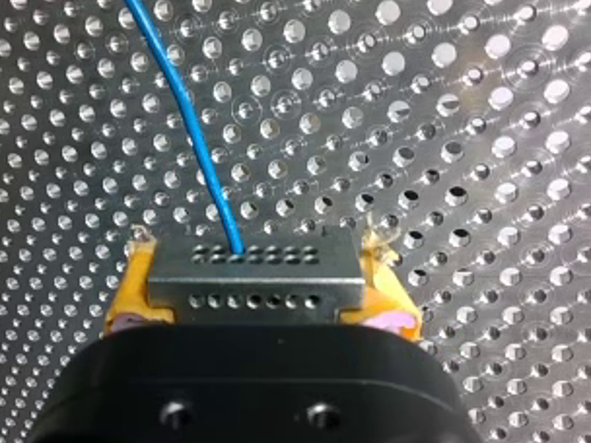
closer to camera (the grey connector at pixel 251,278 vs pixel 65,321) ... grey connector at pixel 251,278
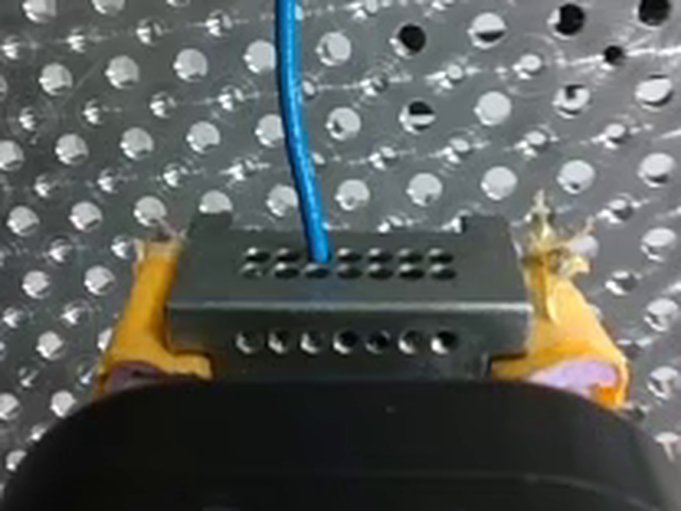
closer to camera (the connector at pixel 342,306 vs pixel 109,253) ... connector at pixel 342,306
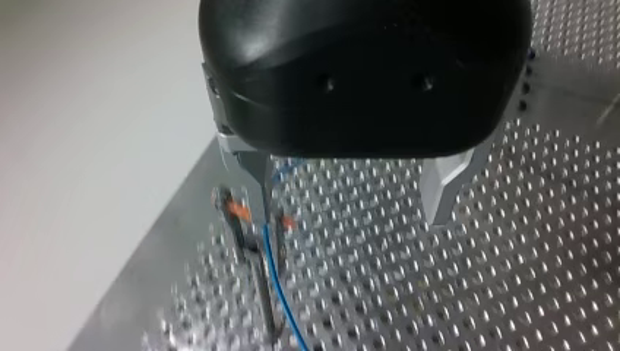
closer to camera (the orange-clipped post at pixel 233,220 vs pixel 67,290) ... orange-clipped post at pixel 233,220
